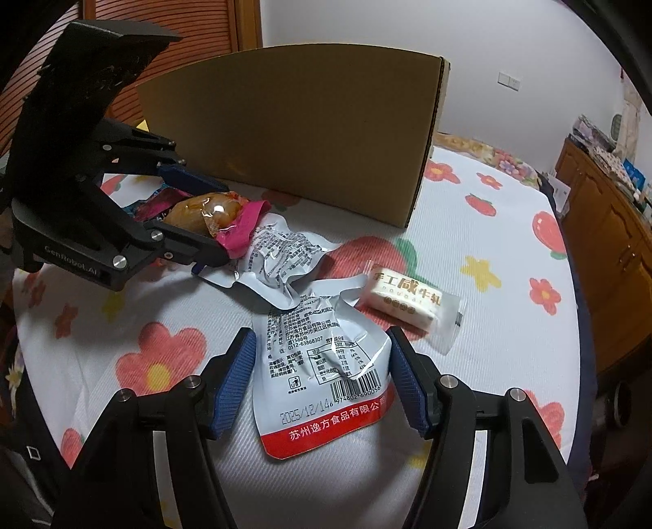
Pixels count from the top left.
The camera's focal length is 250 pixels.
Comparing the point at (227, 141) with the silver pouch at (322, 350), the nearer to the camera is the silver pouch at (322, 350).
Measured from the camera, the closer of the point at (497, 252) and the point at (370, 364) is the point at (370, 364).
Seen from the camera, the point at (372, 104) lies at a depth of 0.10 m.
From where the picture was taken, the point at (172, 183) is about 0.13 m away.
In camera coordinates, the point at (266, 357) has a depth of 0.10 m.
The camera is separated from the point at (389, 141) by 0.12 m.
